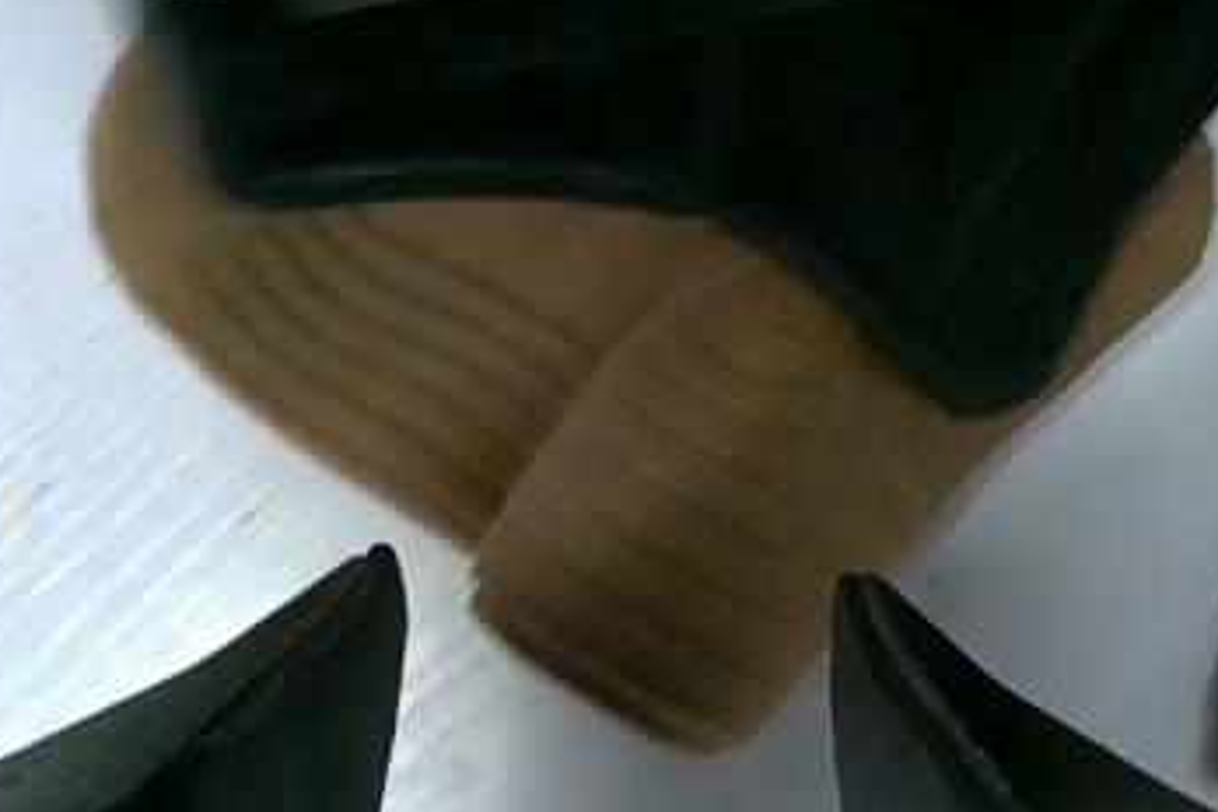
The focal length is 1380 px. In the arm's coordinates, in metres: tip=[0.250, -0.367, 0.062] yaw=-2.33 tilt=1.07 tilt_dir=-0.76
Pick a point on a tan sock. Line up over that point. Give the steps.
Tan sock: pixel (740, 460)
Spot straight below the gripper: (620, 607)
Gap right in the picture ≈ 0.014 m
Gap up in the picture ≈ 0.017 m
Picture right, in the arm's axes = (cos(yaw), sin(yaw)) = (cos(-2.33), sin(-2.33)) = (-0.688, -0.725)
Picture up, in the arm's axes = (-sin(yaw), cos(yaw)) = (0.725, -0.688)
Move = gap right × picture right + gap up × picture up = 0.014 × (-0.688, -0.725) + 0.017 × (0.725, -0.688) = (0.003, -0.022) m
Goal = tip + move = (0.250, -0.367) + (0.003, -0.022) = (0.253, -0.389) m
Length of the move = √(0.003² + (-0.022)²) = 0.022 m
Lined up already (within 0.02 m)? 0.022 ≥ 0.02, so no
